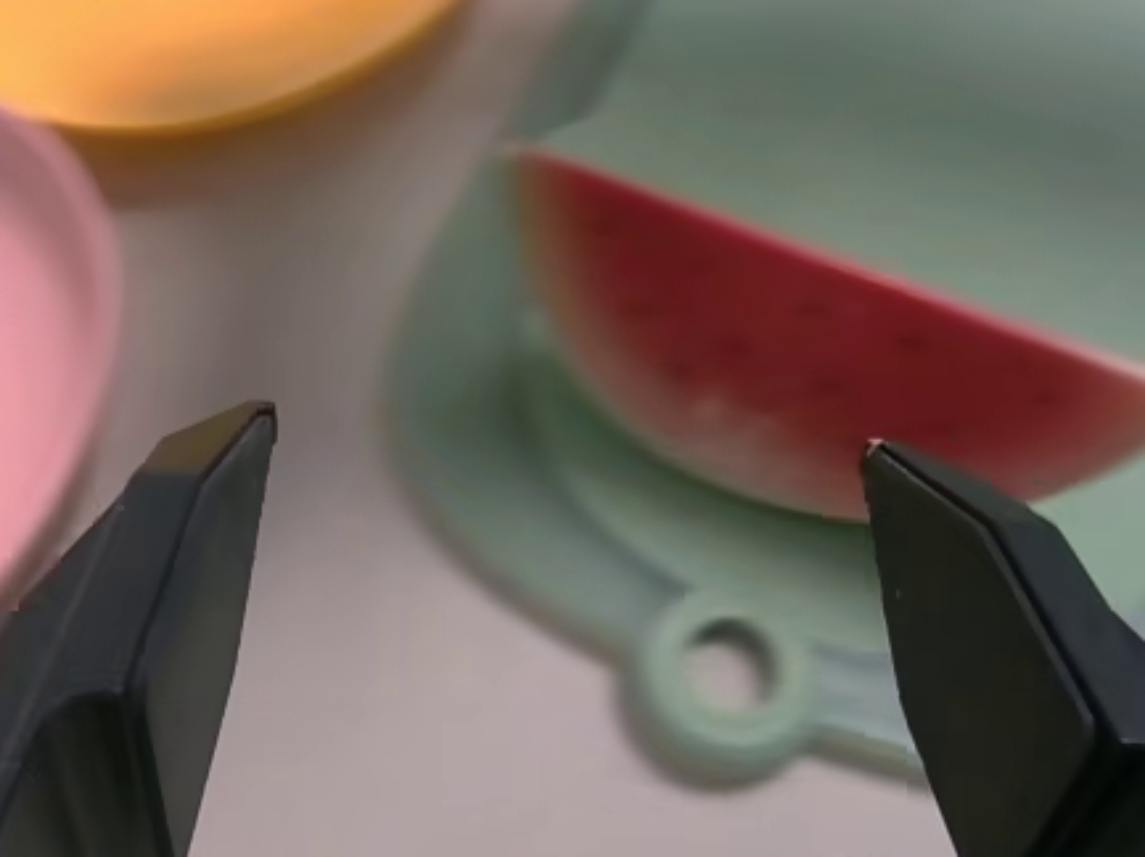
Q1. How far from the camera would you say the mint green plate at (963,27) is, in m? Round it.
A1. 0.30 m.

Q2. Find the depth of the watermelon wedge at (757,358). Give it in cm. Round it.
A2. 19 cm.

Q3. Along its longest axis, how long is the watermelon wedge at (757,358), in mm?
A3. 106 mm.

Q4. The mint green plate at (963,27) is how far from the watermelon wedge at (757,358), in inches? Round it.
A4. 6 in.

